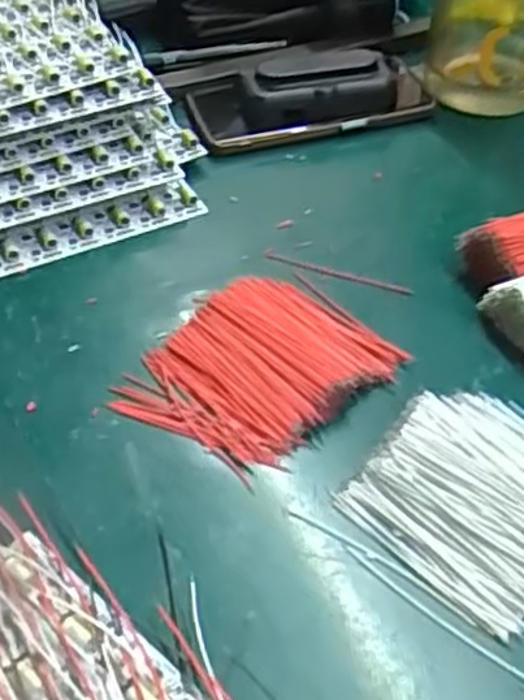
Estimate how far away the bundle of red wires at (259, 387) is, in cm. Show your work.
Opposite edges: (108, 406), (407, 355)
Physical size: about 14.6 cm
Size in pixels = sqrt((407 - 108)^2 + (406 - 355)^2) = 303 px
Focal length: about 850 px
Depth = focal length * physical size / size in pixels = 850 * 14.6 / 303 = 41.0 cm
